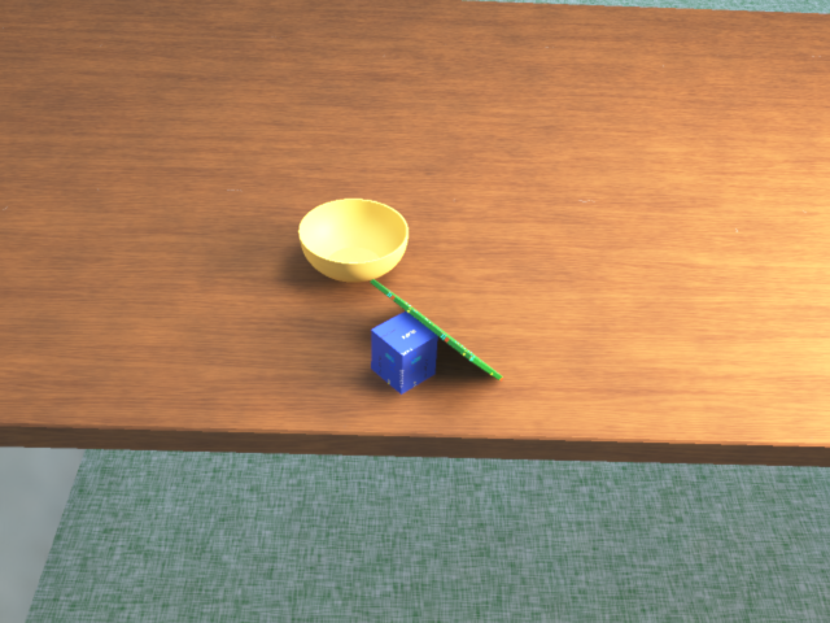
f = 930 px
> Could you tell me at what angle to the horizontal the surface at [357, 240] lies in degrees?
approx. 37°
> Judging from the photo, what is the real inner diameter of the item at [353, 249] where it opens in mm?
approx. 103 millimeters
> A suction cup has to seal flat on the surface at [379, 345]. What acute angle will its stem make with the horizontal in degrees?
approx. 1°
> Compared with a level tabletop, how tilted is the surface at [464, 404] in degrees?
approx. 0°
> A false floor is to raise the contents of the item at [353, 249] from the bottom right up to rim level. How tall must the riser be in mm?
approx. 42 millimeters
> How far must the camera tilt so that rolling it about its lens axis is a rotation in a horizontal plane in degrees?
approx. 49°
